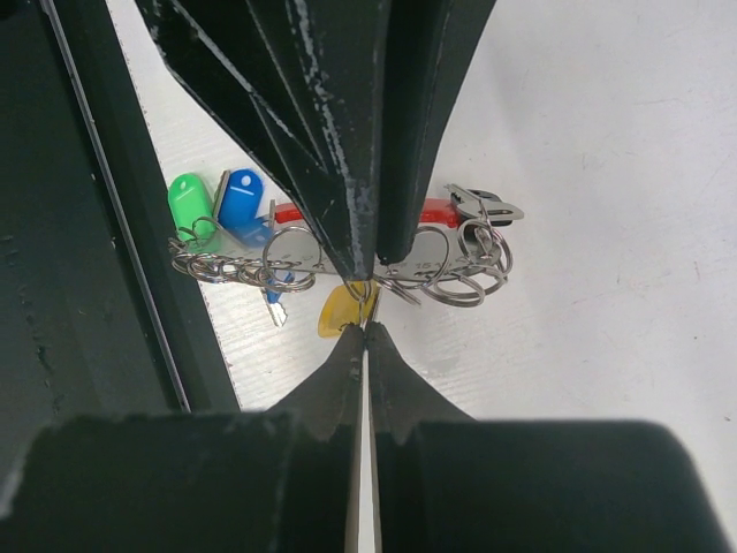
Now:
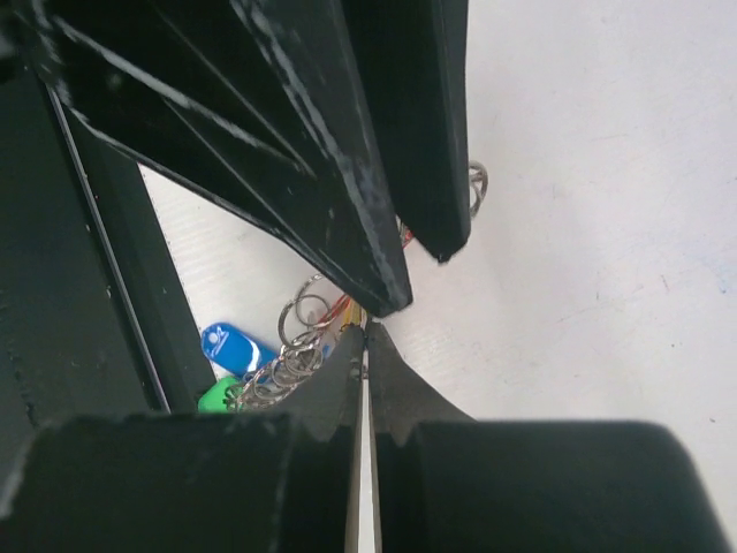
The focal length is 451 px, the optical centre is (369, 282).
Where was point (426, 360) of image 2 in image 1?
[427, 333]
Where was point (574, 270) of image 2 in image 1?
[595, 249]
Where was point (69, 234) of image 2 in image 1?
[75, 182]
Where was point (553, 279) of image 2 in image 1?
[571, 258]
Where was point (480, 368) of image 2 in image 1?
[483, 345]
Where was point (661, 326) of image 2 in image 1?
[685, 317]
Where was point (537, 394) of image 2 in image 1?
[540, 377]
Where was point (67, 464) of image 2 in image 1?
on the gripper
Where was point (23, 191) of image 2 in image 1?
[30, 136]
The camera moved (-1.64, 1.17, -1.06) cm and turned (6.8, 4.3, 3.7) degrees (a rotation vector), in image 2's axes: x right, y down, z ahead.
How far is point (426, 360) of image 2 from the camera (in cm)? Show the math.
In image 1: (427, 333)
Lens distortion: small
With the camera's turn undone = (427, 333) rotated by (-6.8, -4.3, -3.7) degrees = (399, 385)
Parallax in x = 399 − 426 = -27 px
Pixels from centre = 399 − 369 = 30 px
Depth = (focal length × move right − pixels from centre × move ahead) ÷ parallax = (451 × (-1.64) − 30 × (-1.06)) ÷ (-27) = (-739.64 − (-31.8)) ÷ (-27) = -707.84 ÷ (-27) = 26.2 cm
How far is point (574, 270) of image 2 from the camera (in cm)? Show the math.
In image 1: (595, 249)
Lens distortion: small
With the camera's turn undone = (595, 249) rotated by (-6.8, -4.3, -3.7) degrees = (553, 290)
Parallax in x = 553 − 574 = -21 px
Pixels from centre = 553 − 369 = 184 px
Depth = (focal length × move right − pixels from centre × move ahead) ÷ parallax = (451 × (-1.64) − 184 × (-1.06)) ÷ (-21) = (-739.64 − (-195.04)) ÷ (-21) = -544.6 ÷ (-21) = 25.9 cm
